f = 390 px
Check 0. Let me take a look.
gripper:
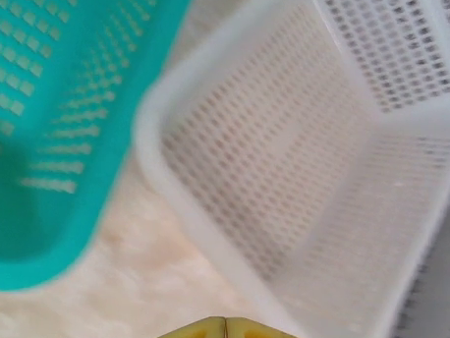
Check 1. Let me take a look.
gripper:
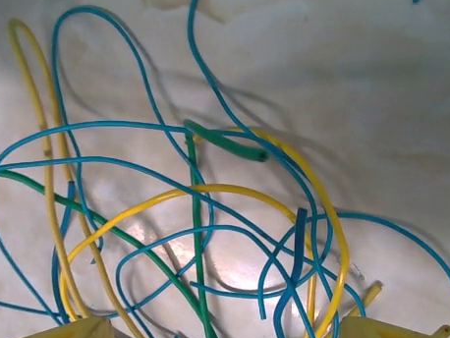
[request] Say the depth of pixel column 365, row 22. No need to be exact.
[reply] Pixel column 365, row 22 sits about 0.14 metres away.
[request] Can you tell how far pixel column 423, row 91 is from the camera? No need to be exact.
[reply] Its depth is about 0.13 metres.
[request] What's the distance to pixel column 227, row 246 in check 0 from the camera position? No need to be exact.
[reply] Pixel column 227, row 246 in check 0 sits about 0.22 metres away.
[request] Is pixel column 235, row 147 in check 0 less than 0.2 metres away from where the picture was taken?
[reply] no
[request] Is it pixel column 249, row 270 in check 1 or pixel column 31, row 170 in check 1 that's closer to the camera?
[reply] Pixel column 249, row 270 in check 1 sits closer.
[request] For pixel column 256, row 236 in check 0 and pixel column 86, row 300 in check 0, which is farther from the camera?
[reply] Probably pixel column 256, row 236 in check 0.
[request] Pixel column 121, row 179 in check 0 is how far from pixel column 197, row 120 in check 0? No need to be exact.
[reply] Estimated: 0.08 metres.
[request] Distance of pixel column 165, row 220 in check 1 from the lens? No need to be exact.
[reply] Maybe 0.17 metres.
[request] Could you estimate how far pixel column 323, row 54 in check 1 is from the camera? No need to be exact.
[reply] 0.14 metres.
